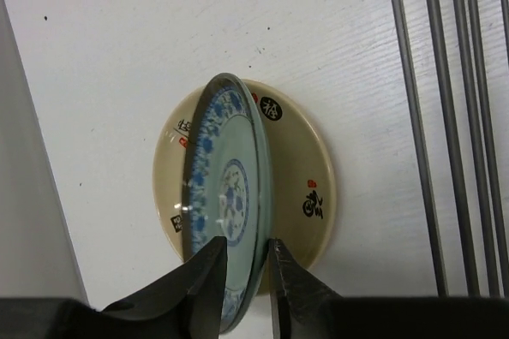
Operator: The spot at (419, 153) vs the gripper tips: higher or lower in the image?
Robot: In the image, the spot at (419, 153) appears higher than the gripper tips.
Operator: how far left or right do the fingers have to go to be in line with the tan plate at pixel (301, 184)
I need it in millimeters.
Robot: Roughly 32 mm to the right.
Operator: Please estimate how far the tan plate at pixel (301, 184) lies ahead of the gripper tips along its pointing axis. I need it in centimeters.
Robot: 6.4 cm from the fingertips.
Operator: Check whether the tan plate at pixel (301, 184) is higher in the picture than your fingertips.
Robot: Yes.
